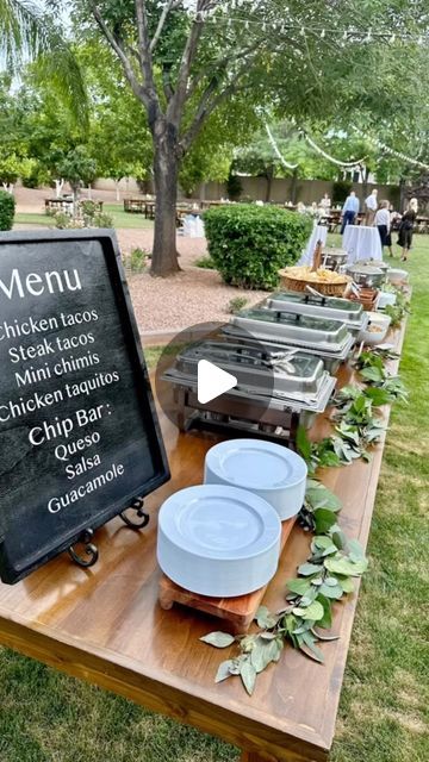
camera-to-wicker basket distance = 3.7 m
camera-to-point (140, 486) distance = 1.8 m
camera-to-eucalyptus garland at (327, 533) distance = 1.8 m
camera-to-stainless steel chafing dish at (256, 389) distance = 2.1 m
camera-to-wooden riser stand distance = 1.4 m
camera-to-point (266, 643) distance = 1.4 m
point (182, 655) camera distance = 1.4 m
